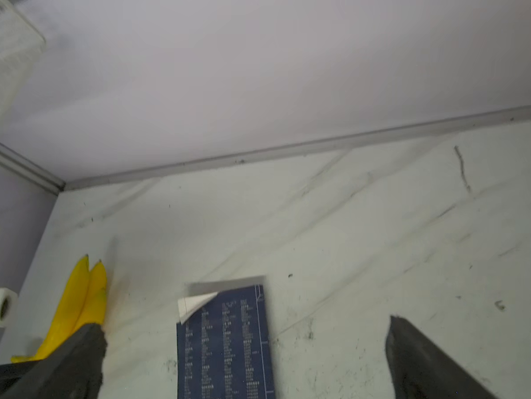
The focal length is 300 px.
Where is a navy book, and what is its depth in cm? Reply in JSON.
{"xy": [226, 386], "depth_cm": 38.1}
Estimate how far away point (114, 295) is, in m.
0.533
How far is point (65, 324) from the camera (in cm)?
46.7
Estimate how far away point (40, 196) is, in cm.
74.8
